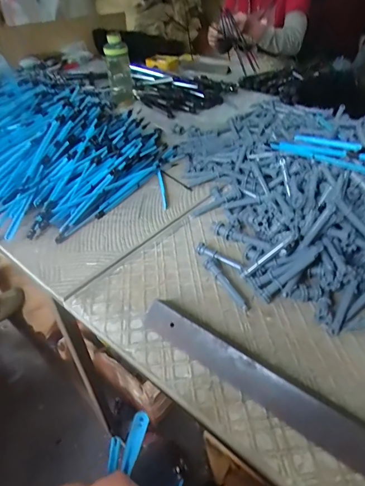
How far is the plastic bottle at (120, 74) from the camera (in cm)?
101.1
